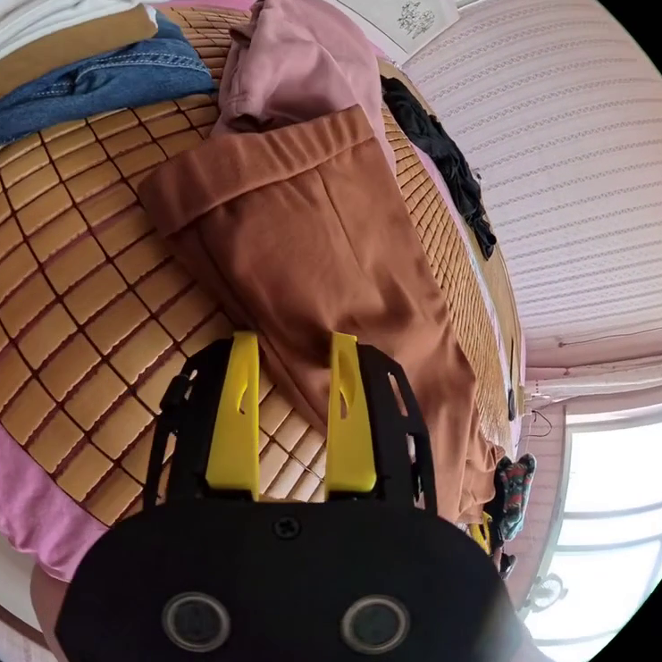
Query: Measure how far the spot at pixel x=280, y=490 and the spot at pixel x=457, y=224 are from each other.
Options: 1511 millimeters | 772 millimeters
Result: 772 millimeters
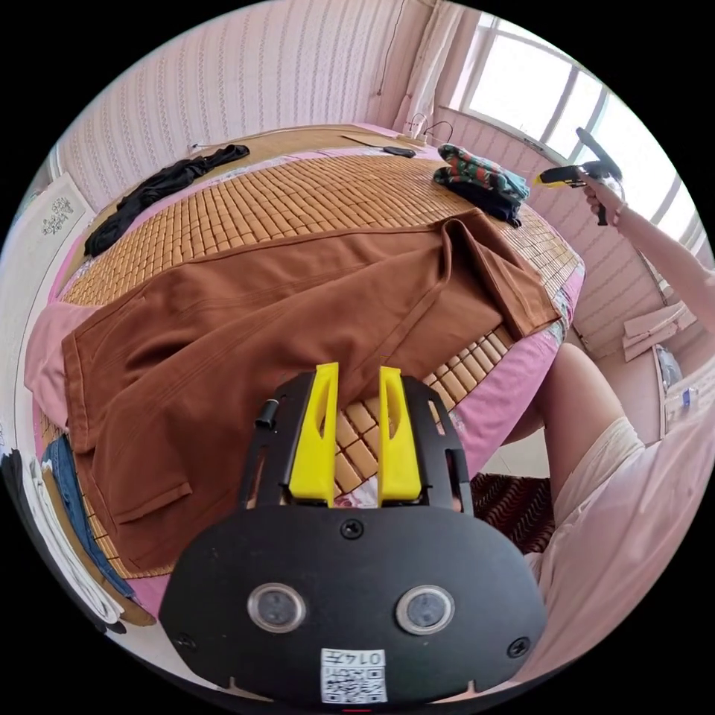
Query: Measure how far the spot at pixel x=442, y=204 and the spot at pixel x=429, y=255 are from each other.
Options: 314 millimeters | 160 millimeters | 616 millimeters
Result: 314 millimeters
